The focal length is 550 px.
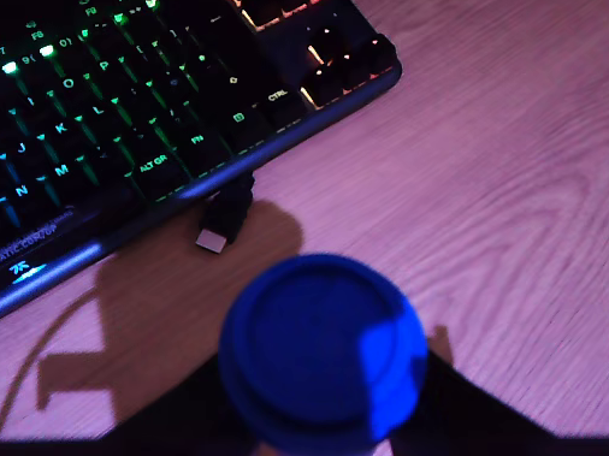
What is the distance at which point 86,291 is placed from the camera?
10.14 inches

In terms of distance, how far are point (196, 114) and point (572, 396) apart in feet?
0.72

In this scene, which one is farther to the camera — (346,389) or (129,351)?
(129,351)

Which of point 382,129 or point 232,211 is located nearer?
point 232,211

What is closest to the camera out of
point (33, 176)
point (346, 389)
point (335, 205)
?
point (346, 389)

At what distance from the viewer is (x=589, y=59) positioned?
0.34 m

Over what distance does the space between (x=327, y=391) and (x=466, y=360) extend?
20.5cm

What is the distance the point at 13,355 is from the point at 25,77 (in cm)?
12.9

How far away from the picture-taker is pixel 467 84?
326 millimetres

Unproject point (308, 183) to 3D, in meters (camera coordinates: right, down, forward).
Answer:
(0.002, -0.024, 0.290)

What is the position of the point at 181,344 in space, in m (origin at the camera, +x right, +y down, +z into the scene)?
(-0.056, 0.053, 0.251)

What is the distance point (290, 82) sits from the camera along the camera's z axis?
0.920 feet

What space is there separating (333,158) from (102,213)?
12.3 cm

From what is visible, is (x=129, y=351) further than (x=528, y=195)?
No

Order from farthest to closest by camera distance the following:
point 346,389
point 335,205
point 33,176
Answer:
point 335,205, point 33,176, point 346,389

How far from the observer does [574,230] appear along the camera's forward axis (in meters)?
0.29

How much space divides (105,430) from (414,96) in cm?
23.6

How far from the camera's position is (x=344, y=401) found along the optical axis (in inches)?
2.81

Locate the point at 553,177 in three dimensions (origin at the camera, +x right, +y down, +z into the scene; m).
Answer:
(0.137, -0.028, 0.305)

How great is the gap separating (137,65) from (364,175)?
0.422 feet

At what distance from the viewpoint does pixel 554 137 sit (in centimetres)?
31.6

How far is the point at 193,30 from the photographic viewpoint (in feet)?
0.91

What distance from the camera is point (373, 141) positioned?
0.998 feet
